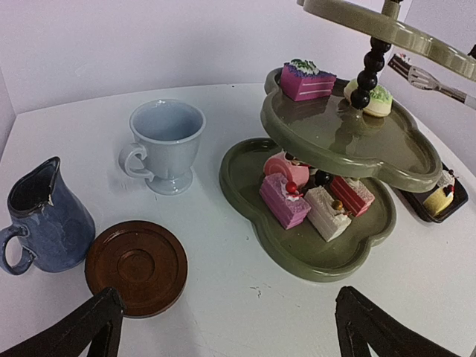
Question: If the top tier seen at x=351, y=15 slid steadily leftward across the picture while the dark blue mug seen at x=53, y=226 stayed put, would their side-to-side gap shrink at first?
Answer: Yes.

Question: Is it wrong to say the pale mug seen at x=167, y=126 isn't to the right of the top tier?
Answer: No.

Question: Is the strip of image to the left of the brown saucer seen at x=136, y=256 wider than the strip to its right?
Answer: No.

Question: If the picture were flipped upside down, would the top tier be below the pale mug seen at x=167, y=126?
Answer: Yes.

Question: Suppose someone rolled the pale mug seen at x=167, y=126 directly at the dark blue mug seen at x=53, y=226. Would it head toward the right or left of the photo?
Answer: Left.

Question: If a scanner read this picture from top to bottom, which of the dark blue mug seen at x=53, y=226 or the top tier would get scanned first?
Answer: The top tier.

